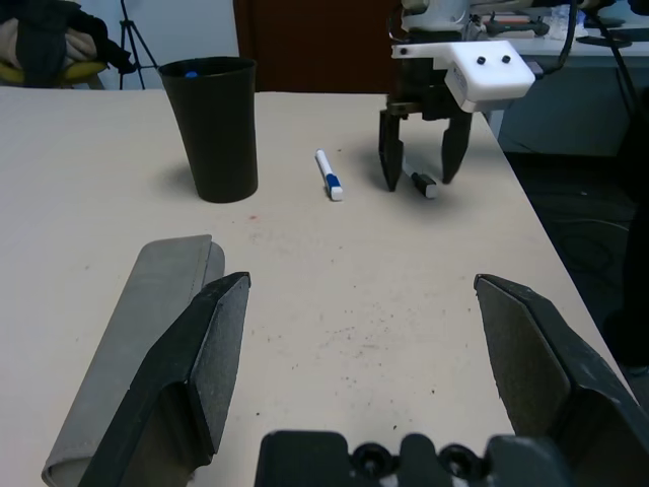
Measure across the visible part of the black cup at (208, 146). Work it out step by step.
Actual size ~ 13.1 cm
Opposite edges: (207, 58), (209, 201)
Size in pixels = sqrt((209 - 207)**2 + (201 - 58)**2) = 143 px
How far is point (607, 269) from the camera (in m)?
1.357
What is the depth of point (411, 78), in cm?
31.3
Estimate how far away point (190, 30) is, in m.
2.064
